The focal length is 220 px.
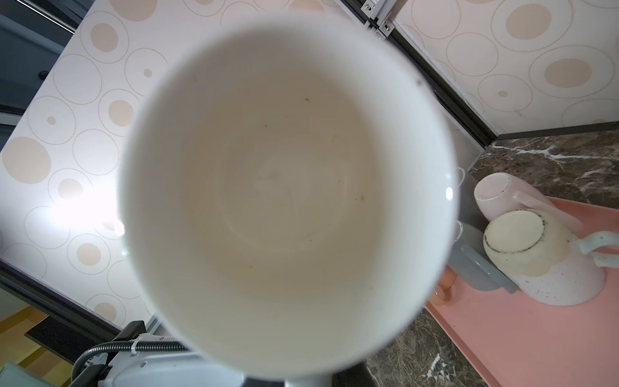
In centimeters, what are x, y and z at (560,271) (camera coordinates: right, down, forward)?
(29.1, 8.6, 25.0)

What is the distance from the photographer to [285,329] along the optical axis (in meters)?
0.061

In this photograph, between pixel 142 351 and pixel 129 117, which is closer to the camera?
pixel 142 351

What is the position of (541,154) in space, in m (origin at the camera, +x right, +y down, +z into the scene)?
(0.458, -0.068, 0.425)

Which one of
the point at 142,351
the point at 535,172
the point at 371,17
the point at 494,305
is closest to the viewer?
the point at 142,351

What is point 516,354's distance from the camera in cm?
28.5

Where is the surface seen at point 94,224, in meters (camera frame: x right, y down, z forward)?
(-0.548, 0.080, 0.554)

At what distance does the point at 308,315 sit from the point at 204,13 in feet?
2.212

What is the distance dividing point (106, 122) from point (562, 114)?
0.995 metres

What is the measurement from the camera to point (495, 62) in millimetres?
438

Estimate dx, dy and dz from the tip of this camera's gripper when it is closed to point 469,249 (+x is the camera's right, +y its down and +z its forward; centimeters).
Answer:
(24.7, 3.2, 23.7)

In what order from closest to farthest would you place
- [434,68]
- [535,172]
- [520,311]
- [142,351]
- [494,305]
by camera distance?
[142,351] → [520,311] → [494,305] → [535,172] → [434,68]

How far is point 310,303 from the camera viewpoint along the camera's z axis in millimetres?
70

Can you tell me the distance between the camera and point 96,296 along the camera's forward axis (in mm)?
577

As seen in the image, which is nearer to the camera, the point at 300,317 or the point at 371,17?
the point at 300,317

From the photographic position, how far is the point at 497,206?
0.332 m

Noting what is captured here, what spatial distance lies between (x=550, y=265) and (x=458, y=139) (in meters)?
0.449

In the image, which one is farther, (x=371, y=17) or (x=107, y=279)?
(x=107, y=279)

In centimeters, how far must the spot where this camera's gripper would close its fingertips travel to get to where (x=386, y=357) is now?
46.1

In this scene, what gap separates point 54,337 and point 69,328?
60 millimetres

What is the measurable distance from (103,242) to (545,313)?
0.889 m

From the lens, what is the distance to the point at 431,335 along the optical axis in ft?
1.289

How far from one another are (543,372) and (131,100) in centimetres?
86.2

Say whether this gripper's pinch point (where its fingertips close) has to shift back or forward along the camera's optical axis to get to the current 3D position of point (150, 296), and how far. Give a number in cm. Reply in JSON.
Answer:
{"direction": "back", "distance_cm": 4.7}

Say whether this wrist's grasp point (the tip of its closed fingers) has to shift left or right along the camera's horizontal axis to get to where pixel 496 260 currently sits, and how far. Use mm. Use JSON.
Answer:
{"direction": "right", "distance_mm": 255}

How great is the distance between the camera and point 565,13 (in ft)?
1.034

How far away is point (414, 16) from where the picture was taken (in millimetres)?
479
